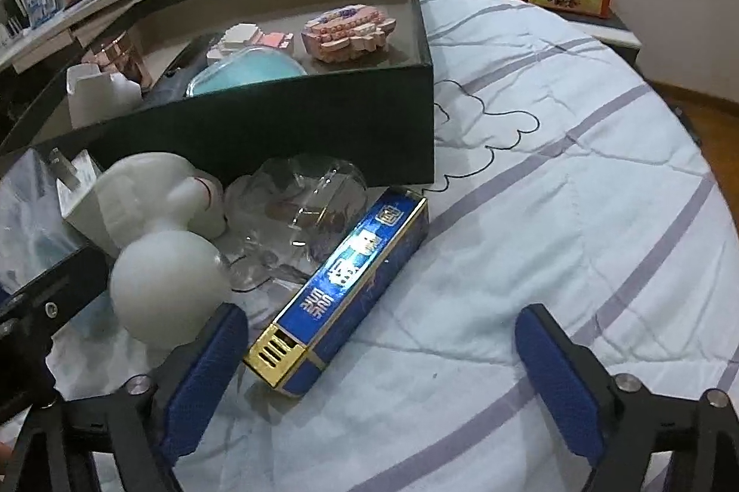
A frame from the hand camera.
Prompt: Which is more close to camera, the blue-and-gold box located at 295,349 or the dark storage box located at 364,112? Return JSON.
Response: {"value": "blue-and-gold box"}

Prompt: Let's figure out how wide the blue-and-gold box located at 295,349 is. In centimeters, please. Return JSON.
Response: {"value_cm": 2.1}

